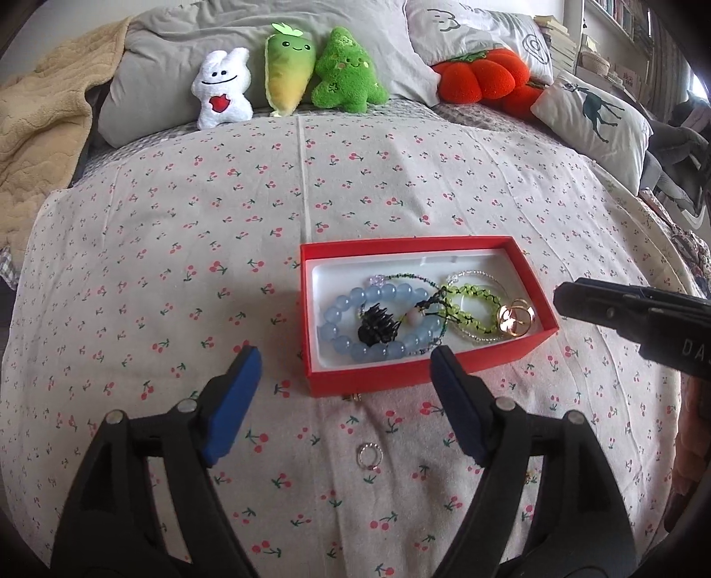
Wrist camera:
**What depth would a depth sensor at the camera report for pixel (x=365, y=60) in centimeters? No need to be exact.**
It's about 42 centimetres away.

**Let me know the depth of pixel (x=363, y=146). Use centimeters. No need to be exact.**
Pixel (x=363, y=146) sits about 34 centimetres away.

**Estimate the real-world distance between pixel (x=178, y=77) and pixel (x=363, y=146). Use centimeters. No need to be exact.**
Around 47 centimetres.

